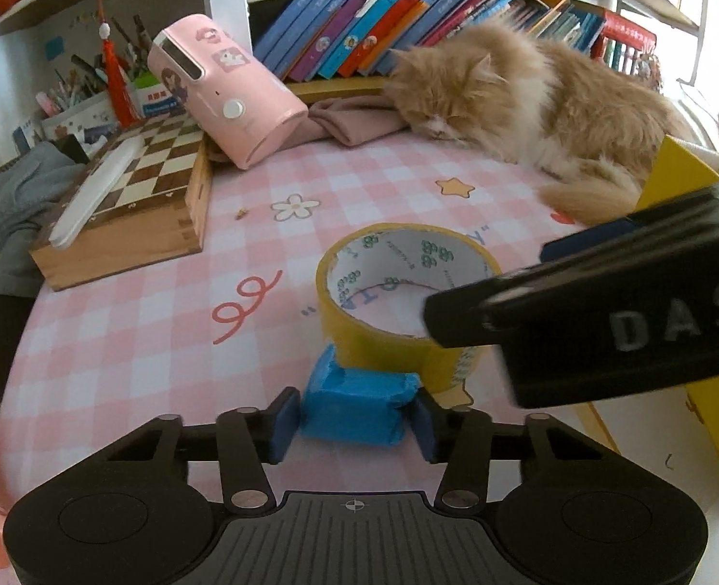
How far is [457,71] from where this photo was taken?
1.007ft

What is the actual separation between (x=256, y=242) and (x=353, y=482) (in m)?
0.175

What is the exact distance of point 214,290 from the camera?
21.6cm

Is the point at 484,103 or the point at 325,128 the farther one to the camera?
the point at 325,128

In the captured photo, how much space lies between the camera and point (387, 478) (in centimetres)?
13.8

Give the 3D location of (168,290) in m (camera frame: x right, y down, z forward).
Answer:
(-0.127, -0.003, 0.217)

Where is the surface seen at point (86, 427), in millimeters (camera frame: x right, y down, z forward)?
(-150, 72, 146)

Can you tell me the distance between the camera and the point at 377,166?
32.5 centimetres

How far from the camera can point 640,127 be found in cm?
24.9

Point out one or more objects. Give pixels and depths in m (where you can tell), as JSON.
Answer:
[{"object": "pink cylinder", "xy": [225, 104], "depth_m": 0.258}, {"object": "wooden chessboard box", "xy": [129, 206], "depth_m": 0.209}, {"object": "small blue block", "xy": [355, 403], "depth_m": 0.124}, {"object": "yellow tape roll", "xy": [403, 283], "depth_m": 0.217}, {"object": "pink checked tablecloth", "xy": [138, 350], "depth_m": 0.183}, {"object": "yellow box", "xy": [673, 177]}]

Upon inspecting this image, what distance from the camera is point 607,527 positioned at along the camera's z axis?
0.139ft

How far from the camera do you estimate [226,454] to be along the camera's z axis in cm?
7.3

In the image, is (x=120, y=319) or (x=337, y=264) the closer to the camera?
(x=337, y=264)

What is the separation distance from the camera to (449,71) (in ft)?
1.019

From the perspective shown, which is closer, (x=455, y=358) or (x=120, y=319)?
(x=455, y=358)

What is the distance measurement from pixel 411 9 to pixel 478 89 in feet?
0.692

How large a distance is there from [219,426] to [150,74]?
0.506 metres

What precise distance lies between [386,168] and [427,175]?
0.039 meters
